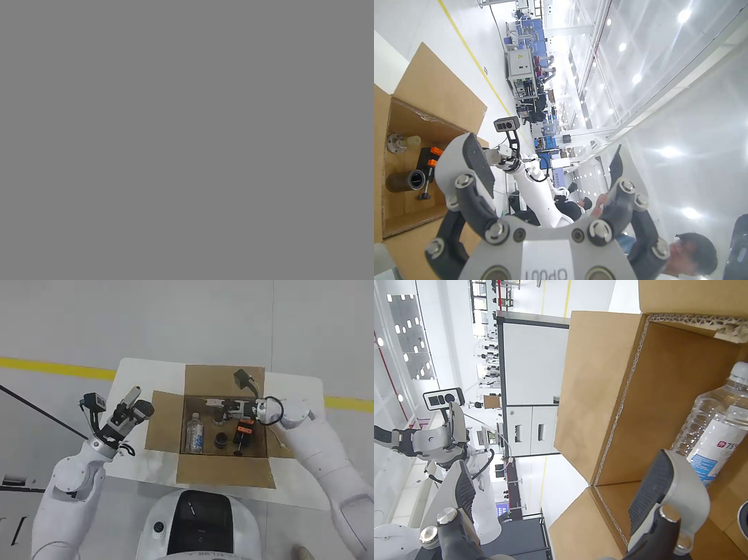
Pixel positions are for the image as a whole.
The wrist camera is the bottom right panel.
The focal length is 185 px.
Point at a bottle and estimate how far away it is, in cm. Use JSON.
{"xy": [723, 427], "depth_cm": 19.7}
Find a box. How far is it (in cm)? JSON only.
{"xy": [677, 389], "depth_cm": 22.8}
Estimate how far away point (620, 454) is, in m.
0.268
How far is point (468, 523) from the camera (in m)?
0.078
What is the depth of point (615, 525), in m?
0.233
